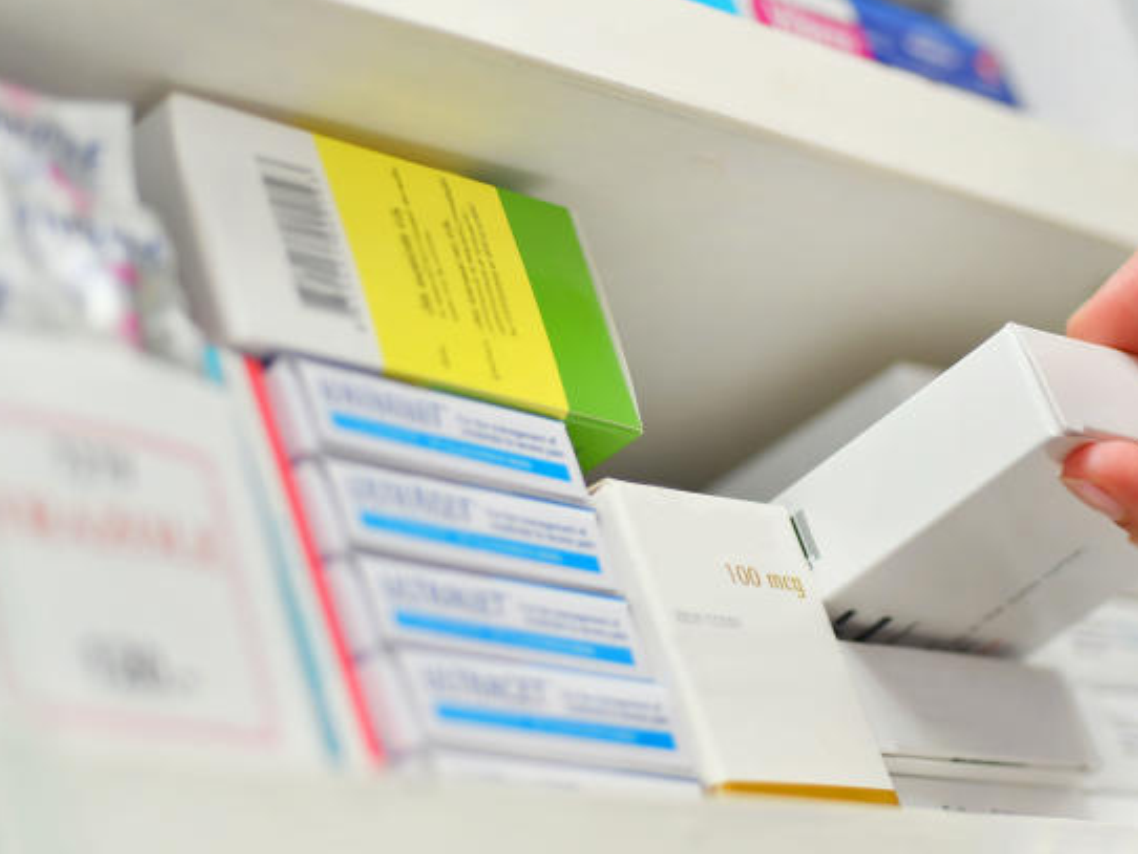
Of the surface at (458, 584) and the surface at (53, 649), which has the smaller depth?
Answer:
surface at (53, 649)
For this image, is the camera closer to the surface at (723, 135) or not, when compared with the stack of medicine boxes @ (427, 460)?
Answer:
nope
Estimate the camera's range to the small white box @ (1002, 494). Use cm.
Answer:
45.2
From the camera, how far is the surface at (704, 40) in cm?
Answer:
47.9
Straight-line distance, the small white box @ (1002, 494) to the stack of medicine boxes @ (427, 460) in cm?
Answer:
9.6
